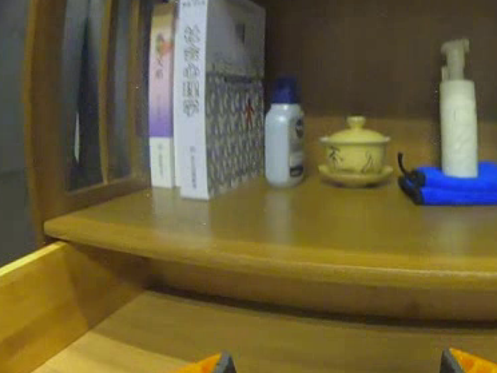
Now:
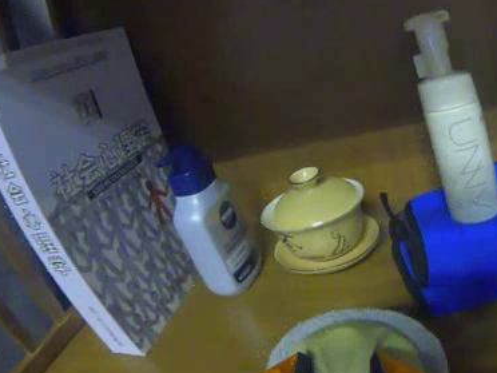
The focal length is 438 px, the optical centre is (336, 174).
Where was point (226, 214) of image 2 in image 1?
[299, 127]
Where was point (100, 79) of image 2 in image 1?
[251, 22]
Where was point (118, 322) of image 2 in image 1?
[205, 165]
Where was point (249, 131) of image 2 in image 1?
[317, 99]
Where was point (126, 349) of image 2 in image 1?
[195, 192]
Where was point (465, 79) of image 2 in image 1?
[470, 84]
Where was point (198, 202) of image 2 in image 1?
[287, 110]
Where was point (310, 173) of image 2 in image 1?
[359, 119]
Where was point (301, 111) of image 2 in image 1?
[357, 94]
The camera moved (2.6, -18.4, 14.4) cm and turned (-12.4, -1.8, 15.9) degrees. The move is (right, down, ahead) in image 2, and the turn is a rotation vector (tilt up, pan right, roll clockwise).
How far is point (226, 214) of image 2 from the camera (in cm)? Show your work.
In image 1: (299, 127)
Lens distortion: too large to triangulate
Depth ≈ 31.7 cm
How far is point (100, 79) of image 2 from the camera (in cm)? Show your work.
In image 1: (251, 22)
Lens distortion: too large to triangulate
Depth ≈ 29.6 cm
